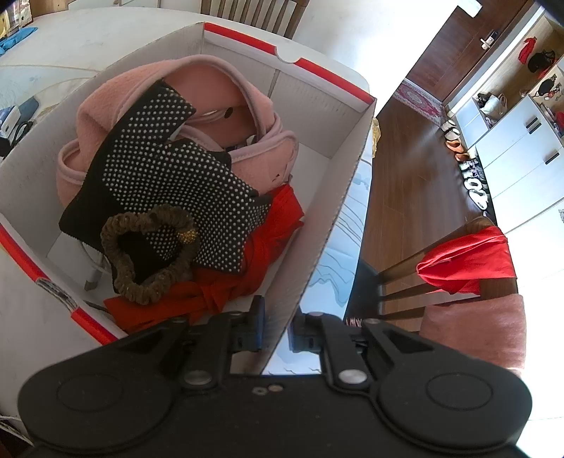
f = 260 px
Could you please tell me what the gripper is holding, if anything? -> Nothing
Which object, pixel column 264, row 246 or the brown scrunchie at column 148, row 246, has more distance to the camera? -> pixel column 264, row 246
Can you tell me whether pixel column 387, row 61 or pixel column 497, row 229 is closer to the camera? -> pixel column 497, row 229
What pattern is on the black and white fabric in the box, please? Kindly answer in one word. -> Dotted
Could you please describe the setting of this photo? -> It is an indoor room in a home, with a table, chairs and a dark wooden floor.
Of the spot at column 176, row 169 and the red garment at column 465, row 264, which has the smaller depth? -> the spot at column 176, row 169
